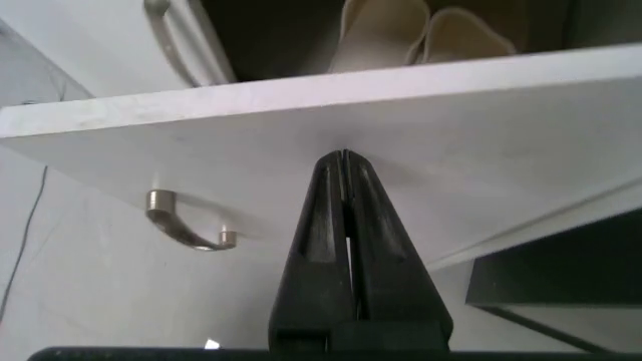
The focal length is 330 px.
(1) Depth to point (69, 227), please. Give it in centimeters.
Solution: From the lens, point (69, 227) is about 105.6 centimetres away.
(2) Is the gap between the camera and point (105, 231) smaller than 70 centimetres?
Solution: no
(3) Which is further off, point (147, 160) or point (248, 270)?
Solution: Of point (147, 160) and point (248, 270), the one sitting further away is point (248, 270).
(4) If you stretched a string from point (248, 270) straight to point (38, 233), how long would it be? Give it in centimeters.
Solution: In the real scene, point (248, 270) and point (38, 233) are separated by 72.0 centimetres, point to point.
